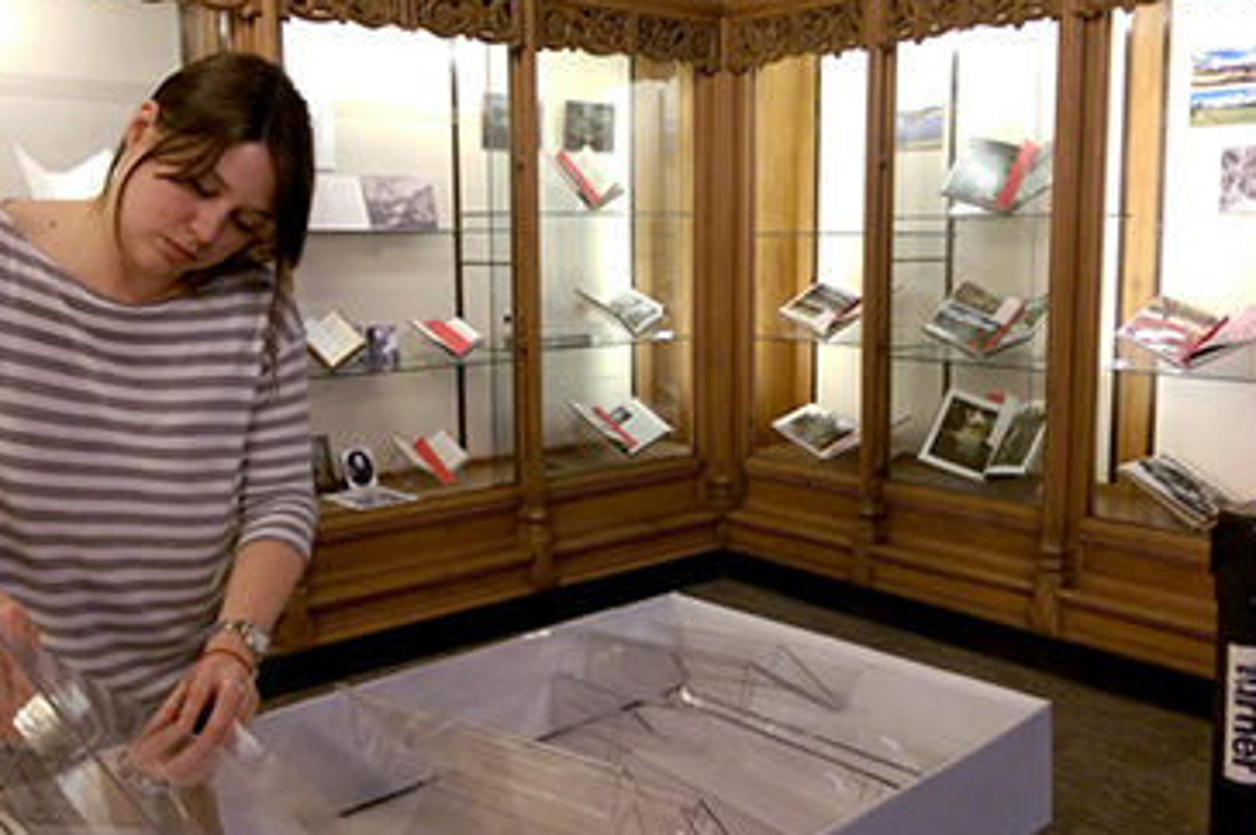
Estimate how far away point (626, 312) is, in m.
4.371
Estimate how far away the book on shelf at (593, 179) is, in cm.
416.4
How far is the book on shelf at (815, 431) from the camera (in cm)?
430.5
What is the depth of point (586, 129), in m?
4.170
